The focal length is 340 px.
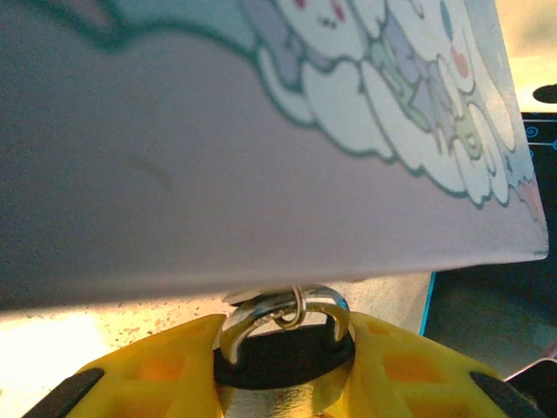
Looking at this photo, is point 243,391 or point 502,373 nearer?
point 243,391

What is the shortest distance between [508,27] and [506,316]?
431 millimetres

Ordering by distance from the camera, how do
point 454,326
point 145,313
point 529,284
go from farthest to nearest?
point 454,326 > point 529,284 > point 145,313

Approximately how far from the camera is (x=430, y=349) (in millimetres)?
70

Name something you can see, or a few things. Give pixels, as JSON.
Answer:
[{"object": "pastel cartoon tin", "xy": [261, 148]}, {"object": "padlock", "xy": [283, 361]}]

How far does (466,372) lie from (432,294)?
60.8 centimetres

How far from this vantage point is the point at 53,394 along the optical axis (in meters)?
0.056

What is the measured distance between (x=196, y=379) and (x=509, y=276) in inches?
24.38

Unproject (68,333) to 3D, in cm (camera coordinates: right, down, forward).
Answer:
(-7.8, 4.6, 12.4)

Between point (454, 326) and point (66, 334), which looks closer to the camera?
point (66, 334)

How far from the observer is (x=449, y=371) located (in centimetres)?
6.2

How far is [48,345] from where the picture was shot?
4.69 inches

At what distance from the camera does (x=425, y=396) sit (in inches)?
2.26

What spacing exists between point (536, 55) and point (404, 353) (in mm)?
366

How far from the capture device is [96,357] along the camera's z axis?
0.438ft

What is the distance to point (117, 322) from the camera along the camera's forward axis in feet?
0.455

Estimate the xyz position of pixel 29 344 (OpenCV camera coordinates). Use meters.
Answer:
(-0.085, 0.046, 0.115)

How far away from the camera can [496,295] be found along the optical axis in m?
0.547
